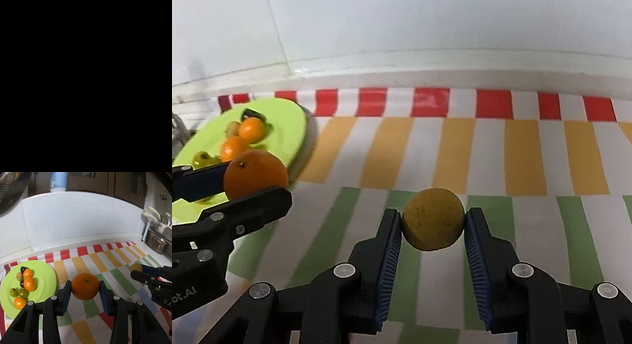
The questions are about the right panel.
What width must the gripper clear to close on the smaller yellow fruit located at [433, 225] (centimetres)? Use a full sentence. From the image, the width of the smaller yellow fruit located at [433, 225] is estimated at 2.6 centimeters.
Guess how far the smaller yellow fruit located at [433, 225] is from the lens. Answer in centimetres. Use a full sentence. From where the picture was taken, the smaller yellow fruit located at [433, 225] is about 11.0 centimeters away.
